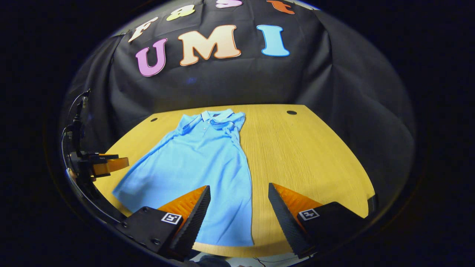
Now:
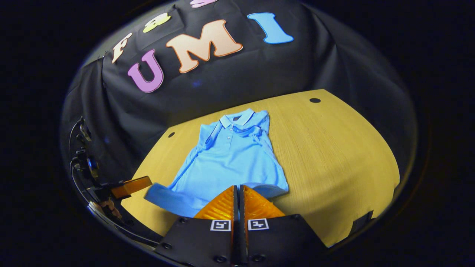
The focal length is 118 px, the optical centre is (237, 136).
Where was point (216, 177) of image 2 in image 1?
[184, 158]
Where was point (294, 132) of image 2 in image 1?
[263, 132]
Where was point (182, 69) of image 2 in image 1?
[182, 62]
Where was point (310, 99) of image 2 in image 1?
[287, 111]
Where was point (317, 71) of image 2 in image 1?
[302, 87]
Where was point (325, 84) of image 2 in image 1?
[308, 101]
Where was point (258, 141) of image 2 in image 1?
[228, 134]
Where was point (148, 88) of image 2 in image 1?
[148, 73]
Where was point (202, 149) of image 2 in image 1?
[178, 134]
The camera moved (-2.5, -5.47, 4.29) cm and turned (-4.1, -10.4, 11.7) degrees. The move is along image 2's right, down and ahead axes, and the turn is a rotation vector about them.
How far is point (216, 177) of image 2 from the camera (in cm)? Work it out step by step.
Same point in image 1: (184, 158)
Lens distortion: too large to triangulate
Estimated depth ≈ 30.5 cm
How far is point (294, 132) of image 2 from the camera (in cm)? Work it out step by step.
Same point in image 1: (263, 132)
Lens distortion: too large to triangulate
Estimated depth ≈ 34.9 cm
